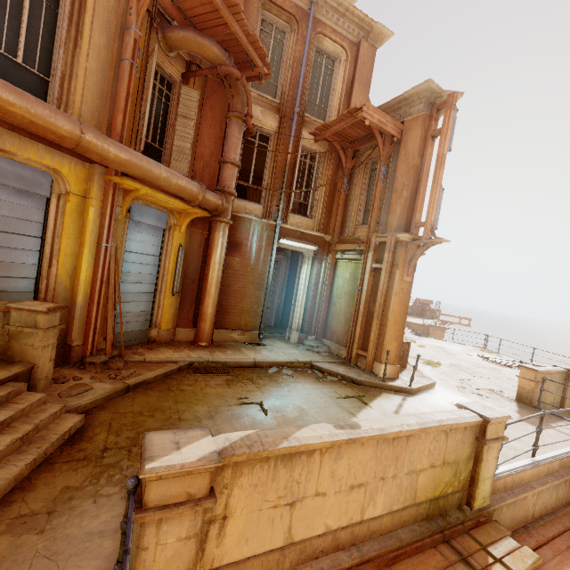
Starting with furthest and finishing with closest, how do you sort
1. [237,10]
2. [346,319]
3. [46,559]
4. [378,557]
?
1. [346,319]
2. [237,10]
3. [378,557]
4. [46,559]

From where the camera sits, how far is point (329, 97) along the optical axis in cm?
1155

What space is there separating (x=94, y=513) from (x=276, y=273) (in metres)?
11.1

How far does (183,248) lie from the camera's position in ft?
28.8

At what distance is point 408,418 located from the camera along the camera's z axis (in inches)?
156

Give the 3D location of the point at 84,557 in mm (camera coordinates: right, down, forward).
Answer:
(-1840, 2493, 2611)

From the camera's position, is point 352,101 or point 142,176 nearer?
point 142,176

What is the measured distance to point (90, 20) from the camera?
580 cm

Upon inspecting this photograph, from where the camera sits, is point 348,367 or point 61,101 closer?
point 61,101

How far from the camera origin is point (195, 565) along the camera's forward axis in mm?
2520

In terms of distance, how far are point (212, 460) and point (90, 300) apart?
218 inches

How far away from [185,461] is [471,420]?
13.5ft

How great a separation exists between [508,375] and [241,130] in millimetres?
15106

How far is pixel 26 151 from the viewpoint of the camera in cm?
516

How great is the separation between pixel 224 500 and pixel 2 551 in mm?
2000

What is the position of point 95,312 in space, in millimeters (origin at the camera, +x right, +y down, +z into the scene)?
(-4223, 606, 6359)

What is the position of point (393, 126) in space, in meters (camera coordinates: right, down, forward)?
(3.55, -5.19, 9.35)

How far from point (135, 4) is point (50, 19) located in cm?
170

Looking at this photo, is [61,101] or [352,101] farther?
[352,101]

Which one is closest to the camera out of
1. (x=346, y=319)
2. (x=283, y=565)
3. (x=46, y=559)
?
(x=46, y=559)

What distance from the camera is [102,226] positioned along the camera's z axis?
6273 mm

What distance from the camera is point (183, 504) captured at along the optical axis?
92.8 inches

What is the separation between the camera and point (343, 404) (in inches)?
269
